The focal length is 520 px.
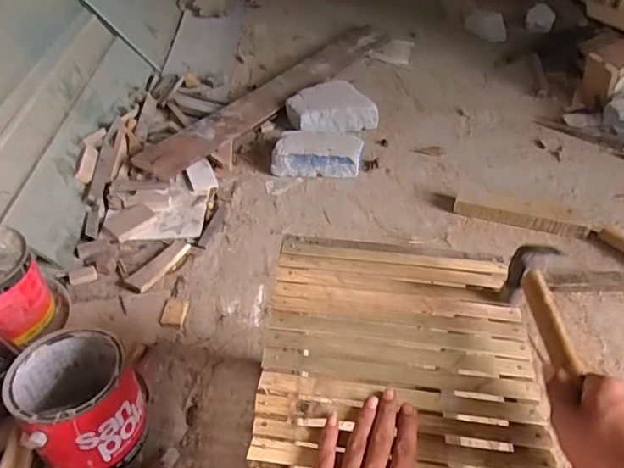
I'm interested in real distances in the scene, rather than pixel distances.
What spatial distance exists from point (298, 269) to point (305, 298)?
41mm

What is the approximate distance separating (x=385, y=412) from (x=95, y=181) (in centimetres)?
93.4

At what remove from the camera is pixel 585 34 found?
1654 millimetres

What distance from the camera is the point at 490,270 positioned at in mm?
593

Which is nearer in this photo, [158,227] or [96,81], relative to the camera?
[158,227]

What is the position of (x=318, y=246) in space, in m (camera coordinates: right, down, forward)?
(0.007, 0.015, 0.628)

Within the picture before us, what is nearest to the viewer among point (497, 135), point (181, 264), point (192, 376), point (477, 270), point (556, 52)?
point (477, 270)

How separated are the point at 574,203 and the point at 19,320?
1131 millimetres

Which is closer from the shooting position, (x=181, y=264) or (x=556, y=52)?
(x=181, y=264)

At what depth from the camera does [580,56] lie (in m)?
1.601

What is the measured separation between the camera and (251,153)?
132.9cm

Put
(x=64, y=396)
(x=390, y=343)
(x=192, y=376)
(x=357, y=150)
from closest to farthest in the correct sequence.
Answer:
(x=390, y=343) < (x=64, y=396) < (x=192, y=376) < (x=357, y=150)

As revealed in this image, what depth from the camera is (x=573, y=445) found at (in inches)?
14.75

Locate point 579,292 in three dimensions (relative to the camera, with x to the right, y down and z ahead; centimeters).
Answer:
(49.3, 10.7, 96.4)

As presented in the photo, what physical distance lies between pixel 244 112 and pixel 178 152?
23.8 cm

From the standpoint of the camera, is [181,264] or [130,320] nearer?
[130,320]

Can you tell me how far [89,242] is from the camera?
1067 millimetres

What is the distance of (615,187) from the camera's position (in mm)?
1187

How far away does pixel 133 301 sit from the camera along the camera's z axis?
955 millimetres

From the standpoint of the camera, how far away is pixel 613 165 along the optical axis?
49.18 inches

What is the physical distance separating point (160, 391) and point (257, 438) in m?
0.443

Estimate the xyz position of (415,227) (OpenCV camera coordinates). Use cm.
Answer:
(22.0, -1.4, 110.8)

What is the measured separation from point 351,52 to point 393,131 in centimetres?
46.0
